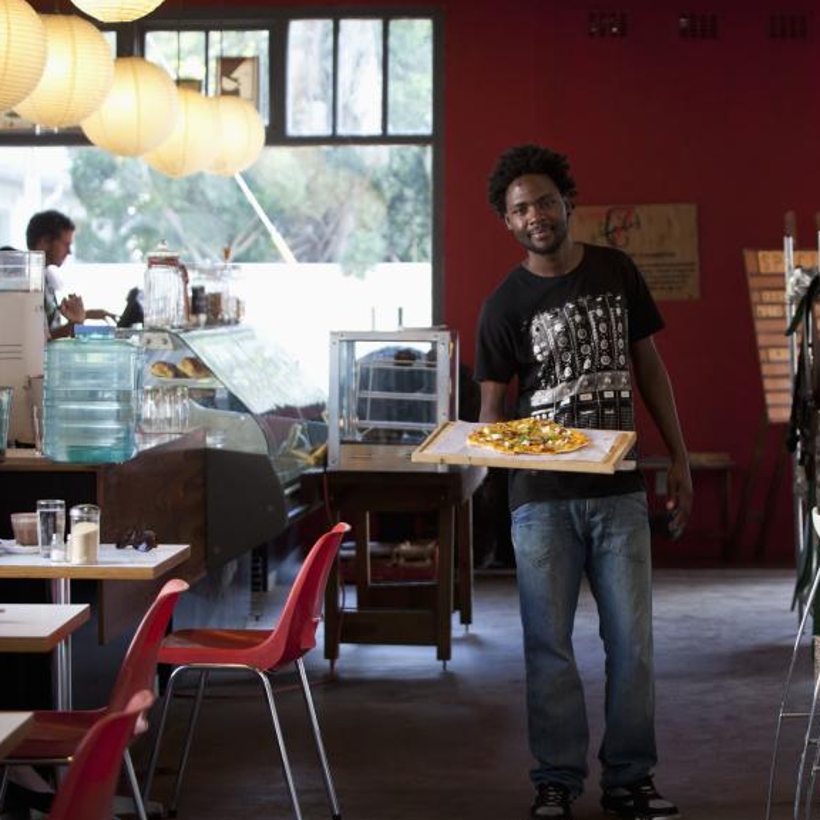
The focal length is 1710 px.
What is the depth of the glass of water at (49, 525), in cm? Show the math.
Opposite edges: (50, 499), (50, 557)
Real size ≈ 15.8 cm
Size in the image = 557 - 499 = 58 px
Depth = focal length * real size / size in the image = 1710 * 15.8 / 58 = 465.8 cm
